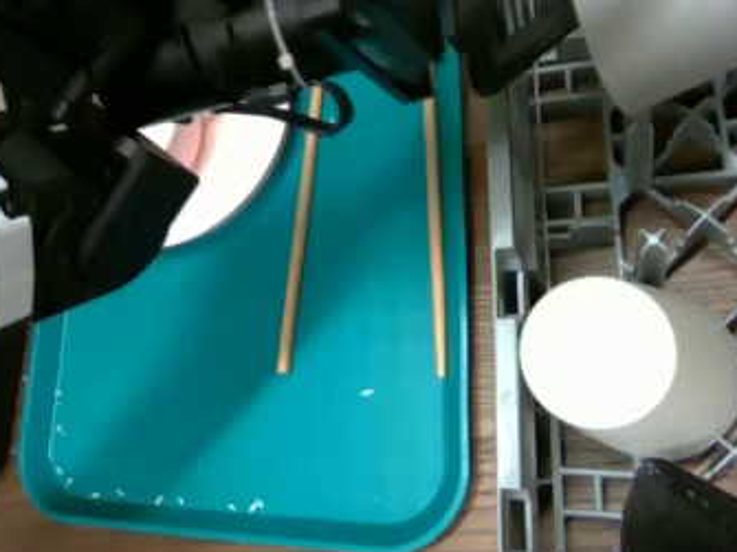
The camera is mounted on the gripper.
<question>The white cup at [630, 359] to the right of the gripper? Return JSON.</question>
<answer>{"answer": true}</answer>
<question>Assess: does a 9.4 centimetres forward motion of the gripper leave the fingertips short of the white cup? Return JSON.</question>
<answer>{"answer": true}</answer>
